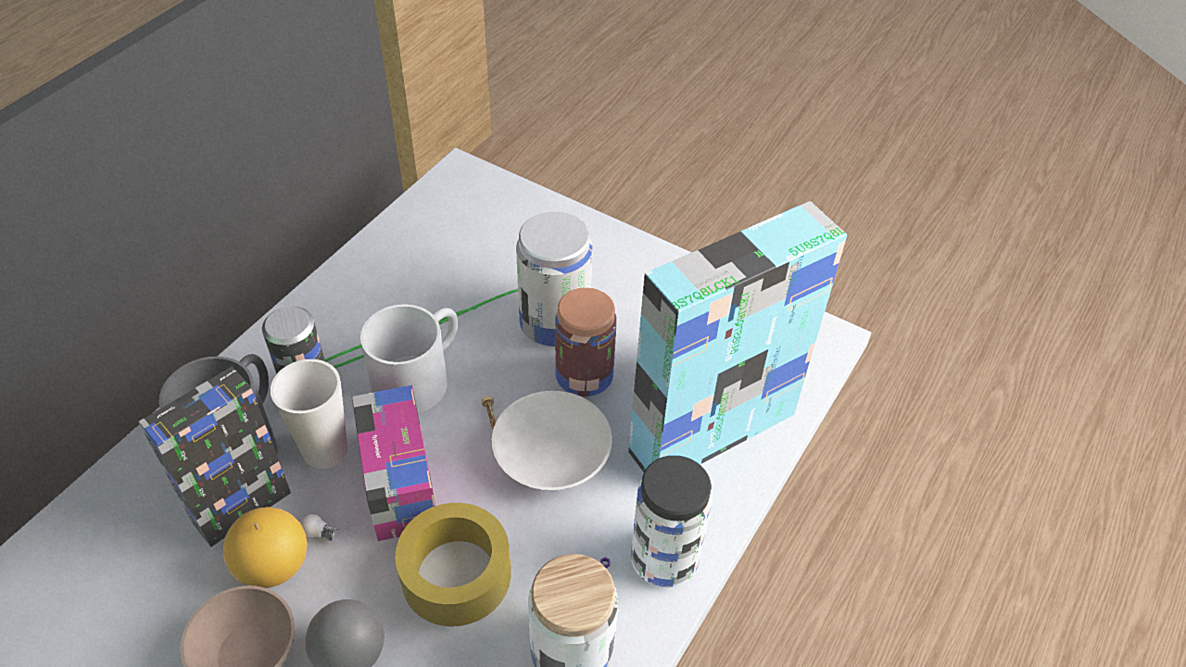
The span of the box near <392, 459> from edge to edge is 62 mm.
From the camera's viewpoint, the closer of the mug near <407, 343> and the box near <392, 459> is the box.
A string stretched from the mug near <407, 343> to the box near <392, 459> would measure 203 mm.
